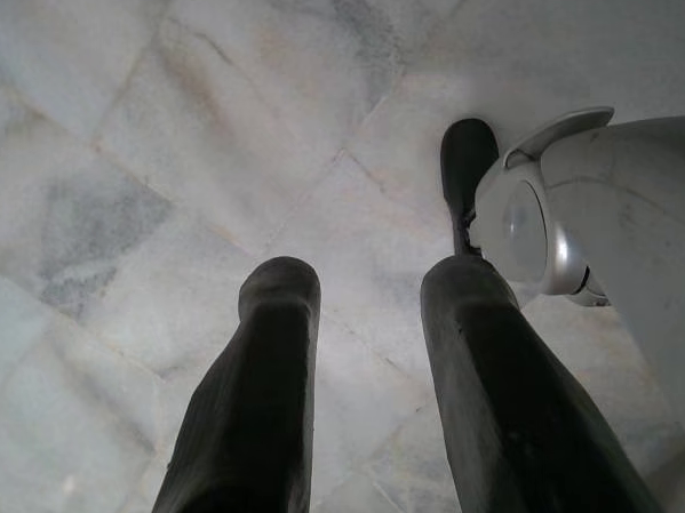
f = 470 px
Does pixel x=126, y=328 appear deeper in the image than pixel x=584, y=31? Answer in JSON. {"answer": true}
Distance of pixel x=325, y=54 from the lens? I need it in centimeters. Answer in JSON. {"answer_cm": 53.5}
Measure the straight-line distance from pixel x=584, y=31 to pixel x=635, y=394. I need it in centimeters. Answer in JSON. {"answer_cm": 45.0}
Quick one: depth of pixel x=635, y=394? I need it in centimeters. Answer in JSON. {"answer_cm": 60.2}
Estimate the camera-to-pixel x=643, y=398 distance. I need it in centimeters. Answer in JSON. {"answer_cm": 60.2}
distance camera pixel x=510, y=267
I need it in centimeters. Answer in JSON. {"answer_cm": 28.9}
